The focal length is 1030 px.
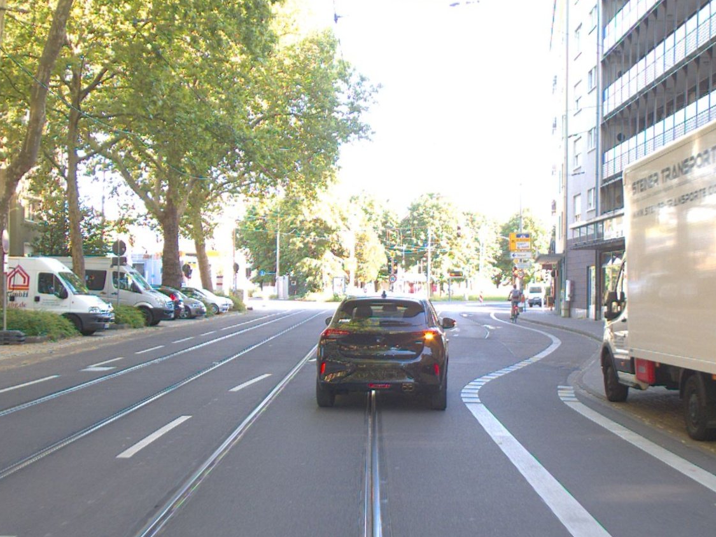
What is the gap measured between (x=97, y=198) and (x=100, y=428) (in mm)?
54324

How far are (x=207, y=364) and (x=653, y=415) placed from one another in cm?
995

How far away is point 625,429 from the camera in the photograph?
11.6 metres

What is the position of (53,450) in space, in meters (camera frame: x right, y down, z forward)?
(-2.84, 1.63, 9.72)

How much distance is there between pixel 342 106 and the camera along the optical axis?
5841cm

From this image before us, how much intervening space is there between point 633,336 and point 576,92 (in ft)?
138

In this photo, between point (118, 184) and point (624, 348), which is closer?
point (624, 348)

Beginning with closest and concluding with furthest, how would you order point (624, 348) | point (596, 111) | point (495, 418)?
1. point (495, 418)
2. point (624, 348)
3. point (596, 111)

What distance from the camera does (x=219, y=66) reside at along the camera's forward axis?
41622 mm

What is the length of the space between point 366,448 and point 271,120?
43.7m

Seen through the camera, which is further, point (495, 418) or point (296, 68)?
point (296, 68)

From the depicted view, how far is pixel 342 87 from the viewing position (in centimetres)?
6186

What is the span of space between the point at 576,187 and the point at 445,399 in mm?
41798

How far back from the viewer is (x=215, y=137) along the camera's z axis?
43.5 meters

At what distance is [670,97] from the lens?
4229 centimetres

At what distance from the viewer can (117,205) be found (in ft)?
226

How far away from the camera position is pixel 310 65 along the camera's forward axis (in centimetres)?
5344

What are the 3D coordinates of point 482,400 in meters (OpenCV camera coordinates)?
(1.73, 1.75, 14.21)

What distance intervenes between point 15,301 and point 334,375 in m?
22.4

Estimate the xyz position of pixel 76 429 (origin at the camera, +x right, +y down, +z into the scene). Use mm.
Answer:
(-3007, 1644, 11095)

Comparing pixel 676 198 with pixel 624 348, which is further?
pixel 624 348

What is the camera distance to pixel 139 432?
11.0m

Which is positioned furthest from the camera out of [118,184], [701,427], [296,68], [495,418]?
[118,184]
